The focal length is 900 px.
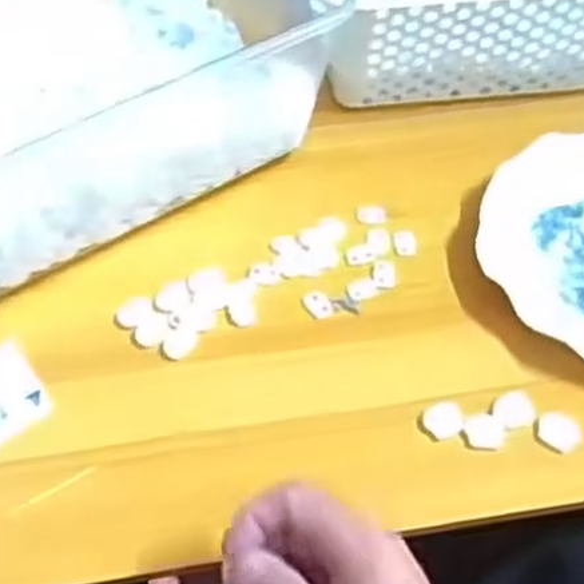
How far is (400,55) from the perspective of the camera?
2.015 ft

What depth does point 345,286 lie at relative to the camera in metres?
0.583

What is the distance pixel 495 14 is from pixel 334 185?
0.157m

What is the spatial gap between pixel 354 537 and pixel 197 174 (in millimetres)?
278

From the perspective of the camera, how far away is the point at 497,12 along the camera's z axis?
0.589 metres

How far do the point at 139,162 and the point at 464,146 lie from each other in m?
0.241

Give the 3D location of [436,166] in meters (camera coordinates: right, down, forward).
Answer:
(0.103, -0.090, 0.636)

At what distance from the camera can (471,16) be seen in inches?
23.18

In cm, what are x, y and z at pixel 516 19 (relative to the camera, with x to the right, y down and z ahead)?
(15.1, -18.4, 59.6)

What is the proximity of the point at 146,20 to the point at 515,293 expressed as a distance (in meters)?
0.338

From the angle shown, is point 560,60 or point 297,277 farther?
point 560,60

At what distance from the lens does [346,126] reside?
66.6 cm

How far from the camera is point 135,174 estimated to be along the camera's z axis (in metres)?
0.551

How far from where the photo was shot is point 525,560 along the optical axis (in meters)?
0.545

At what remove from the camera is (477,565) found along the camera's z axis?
564mm

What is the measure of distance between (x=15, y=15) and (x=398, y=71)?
30.2 centimetres

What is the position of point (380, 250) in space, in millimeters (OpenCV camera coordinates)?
(59, -28, 600)

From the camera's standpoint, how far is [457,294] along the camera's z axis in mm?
577

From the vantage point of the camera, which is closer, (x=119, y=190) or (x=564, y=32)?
(x=119, y=190)

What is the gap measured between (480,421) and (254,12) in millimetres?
381
